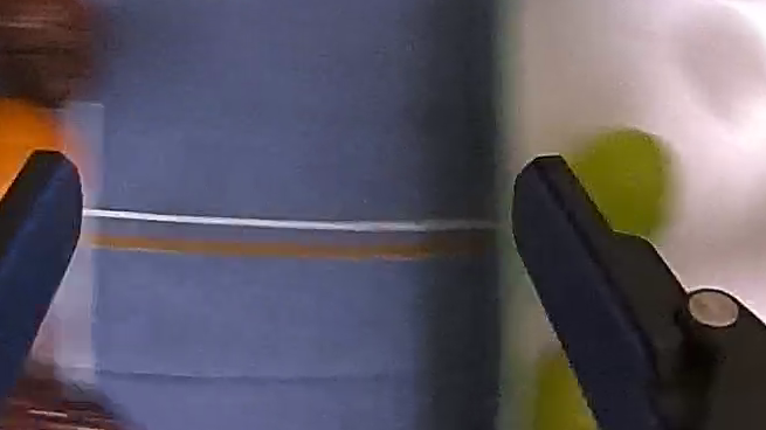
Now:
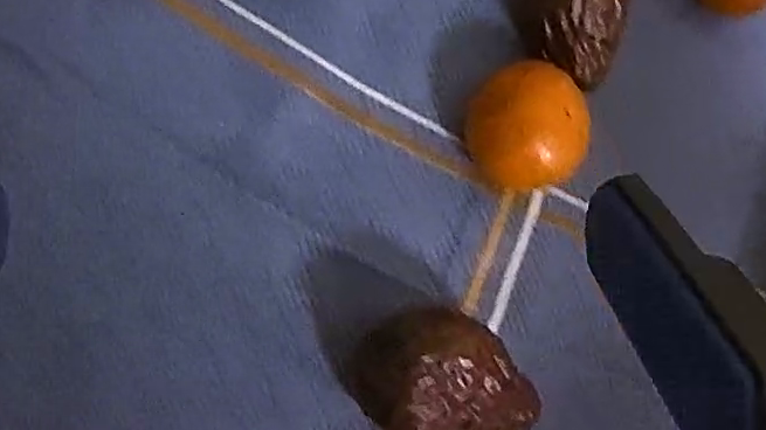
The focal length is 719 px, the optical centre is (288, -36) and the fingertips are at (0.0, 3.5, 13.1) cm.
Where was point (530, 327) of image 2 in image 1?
[122, 357]
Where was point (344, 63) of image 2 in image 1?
out of view
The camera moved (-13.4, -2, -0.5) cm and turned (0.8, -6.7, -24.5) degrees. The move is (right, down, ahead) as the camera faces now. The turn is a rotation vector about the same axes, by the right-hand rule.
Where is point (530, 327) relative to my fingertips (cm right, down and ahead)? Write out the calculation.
Match in image 1: (122, 357)
Lens distortion: too large to triangulate
Depth by eye ≈ 17.8 cm
Right of the camera ≈ 6.9 cm
Down from the camera ≈ 10.3 cm
From the fingertips = (right, down, depth) - fingertips = (6.9, 10.3, 17.8) - (0.0, 3.5, 13.1) = (6.9, 6.8, 4.7) cm
Between the fingers? no
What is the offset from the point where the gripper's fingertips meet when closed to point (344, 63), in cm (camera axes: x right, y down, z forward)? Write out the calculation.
Match in image 1: out of view, so can't triangulate
Depth by eye ≈ 19.2 cm
Right of the camera = (x - centre x) · depth / focal length = (344 - 288) · 19.2 / 719 = 1.5 cm
Down from the camera = (y - centre y) · depth / focal length = (63 - (-36)) · 19.2 / 719 = 2.6 cm
From the fingertips = (right, down, depth) - fingertips = (1.5, 2.6, 19.2) - (0.0, 3.5, 13.1) = (1.5, -0.9, 6.1) cm
Between the fingers? no
